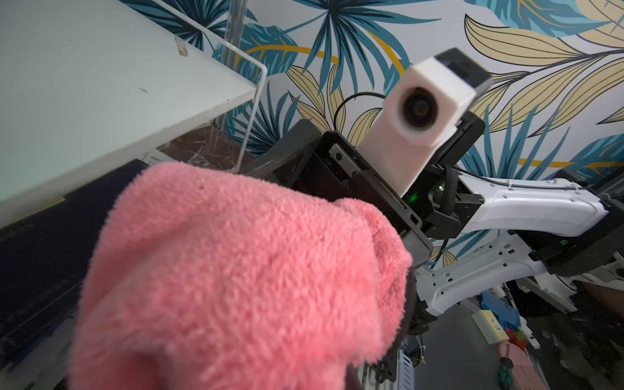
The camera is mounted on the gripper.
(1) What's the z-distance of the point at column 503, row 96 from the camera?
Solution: 51.0cm
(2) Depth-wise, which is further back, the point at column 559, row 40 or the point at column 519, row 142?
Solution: the point at column 519, row 142
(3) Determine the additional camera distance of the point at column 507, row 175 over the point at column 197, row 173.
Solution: 50.6cm
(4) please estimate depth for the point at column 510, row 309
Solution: 75.7cm
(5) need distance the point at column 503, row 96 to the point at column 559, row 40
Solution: 11.6cm
